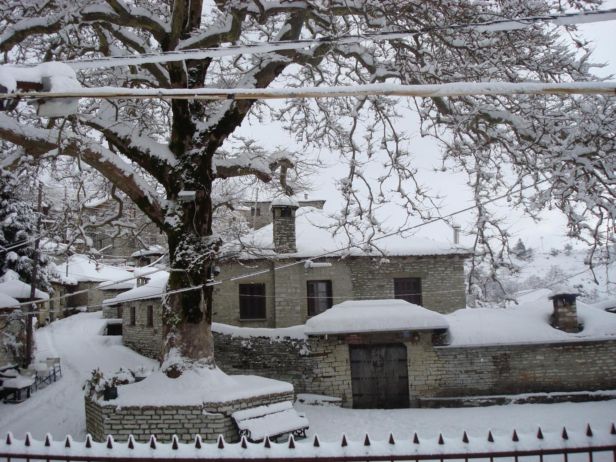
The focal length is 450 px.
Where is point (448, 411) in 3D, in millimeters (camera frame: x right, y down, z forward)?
(4024, 5179, 12836)

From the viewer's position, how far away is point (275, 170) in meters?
10.6

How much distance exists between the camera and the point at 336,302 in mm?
18172

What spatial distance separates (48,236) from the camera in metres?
11.0

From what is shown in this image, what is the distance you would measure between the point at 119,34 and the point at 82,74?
45.7 inches

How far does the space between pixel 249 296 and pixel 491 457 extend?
48.6 feet

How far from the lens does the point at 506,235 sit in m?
9.07

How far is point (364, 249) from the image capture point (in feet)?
33.5

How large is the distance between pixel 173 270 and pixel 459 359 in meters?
9.66

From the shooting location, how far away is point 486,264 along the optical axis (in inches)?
445

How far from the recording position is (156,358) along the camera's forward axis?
19.7 meters

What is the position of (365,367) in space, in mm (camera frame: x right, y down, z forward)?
(1854, 4399, 14477)

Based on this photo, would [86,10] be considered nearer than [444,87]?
No

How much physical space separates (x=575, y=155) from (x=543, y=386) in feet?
31.7

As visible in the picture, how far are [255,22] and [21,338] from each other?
16.5 metres

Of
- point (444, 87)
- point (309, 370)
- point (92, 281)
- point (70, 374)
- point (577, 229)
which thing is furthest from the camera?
point (92, 281)

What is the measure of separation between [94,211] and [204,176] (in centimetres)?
1563

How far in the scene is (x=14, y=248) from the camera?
2053cm

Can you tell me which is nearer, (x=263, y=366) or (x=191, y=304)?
(x=191, y=304)

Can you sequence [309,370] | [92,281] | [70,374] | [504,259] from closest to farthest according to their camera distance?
[504,259]
[309,370]
[70,374]
[92,281]

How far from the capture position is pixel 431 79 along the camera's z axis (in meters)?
9.17

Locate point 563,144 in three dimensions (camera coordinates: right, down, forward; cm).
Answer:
(407, -138, 714)

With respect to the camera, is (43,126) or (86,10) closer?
(86,10)
